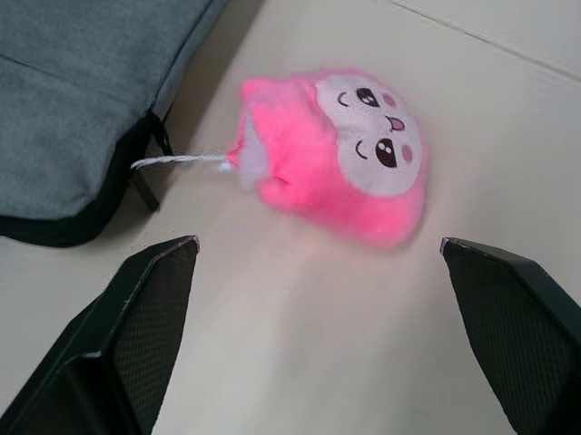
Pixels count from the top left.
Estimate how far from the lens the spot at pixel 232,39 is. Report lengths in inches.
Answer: 9.3
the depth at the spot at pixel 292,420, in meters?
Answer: 0.157
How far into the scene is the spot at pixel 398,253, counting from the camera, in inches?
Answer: 7.3
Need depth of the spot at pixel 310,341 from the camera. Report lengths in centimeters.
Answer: 17.1
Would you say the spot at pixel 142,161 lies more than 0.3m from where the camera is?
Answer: No
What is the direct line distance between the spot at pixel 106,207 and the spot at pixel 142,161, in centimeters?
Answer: 3.0
